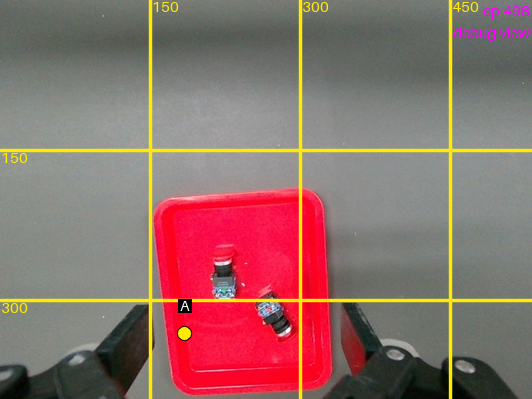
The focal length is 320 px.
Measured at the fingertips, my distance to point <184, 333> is 44 cm.
